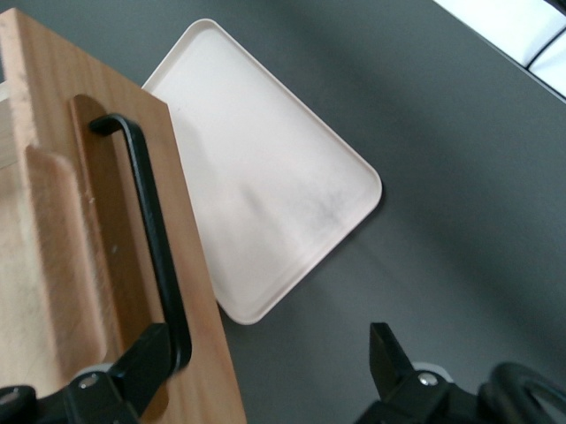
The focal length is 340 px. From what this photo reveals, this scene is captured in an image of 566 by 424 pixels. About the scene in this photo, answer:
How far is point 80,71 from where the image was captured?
0.671 ft

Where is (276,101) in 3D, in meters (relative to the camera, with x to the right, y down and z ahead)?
(-0.015, -0.153, 0.467)

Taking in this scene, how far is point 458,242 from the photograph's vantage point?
1.272 ft

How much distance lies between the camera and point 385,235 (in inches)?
16.27

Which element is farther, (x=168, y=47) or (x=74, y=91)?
(x=168, y=47)

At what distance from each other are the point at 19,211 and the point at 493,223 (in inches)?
19.04

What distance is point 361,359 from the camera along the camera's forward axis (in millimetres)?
415

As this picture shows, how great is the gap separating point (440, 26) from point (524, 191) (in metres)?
0.218

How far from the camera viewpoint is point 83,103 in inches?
7.58

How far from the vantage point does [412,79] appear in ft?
1.353

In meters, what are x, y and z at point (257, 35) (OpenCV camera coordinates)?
(-0.042, -0.251, 0.481)

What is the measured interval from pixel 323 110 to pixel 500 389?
40.0cm

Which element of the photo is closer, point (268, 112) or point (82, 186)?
point (82, 186)

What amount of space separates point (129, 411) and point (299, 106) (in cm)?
42.4

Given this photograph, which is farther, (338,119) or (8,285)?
(338,119)

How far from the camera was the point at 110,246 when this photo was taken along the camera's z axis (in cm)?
16.8

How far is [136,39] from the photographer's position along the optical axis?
0.550 m
